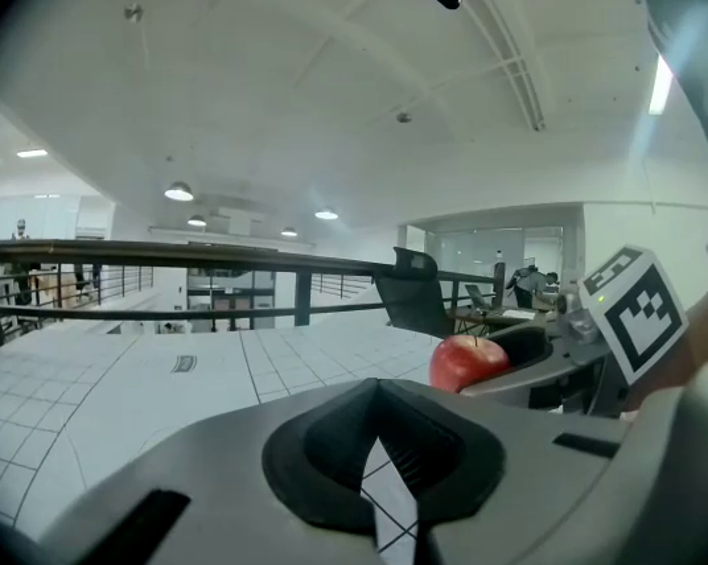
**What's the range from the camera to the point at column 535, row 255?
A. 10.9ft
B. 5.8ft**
A

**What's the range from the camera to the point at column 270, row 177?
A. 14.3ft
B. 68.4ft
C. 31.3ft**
A

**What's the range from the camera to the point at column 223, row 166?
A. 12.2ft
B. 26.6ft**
A

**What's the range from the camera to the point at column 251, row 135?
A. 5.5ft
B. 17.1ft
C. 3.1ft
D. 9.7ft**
D

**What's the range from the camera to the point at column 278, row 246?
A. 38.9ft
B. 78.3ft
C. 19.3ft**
C

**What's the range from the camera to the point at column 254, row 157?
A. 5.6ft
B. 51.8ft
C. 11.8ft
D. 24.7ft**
C

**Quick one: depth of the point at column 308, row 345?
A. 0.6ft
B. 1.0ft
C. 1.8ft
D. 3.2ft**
C

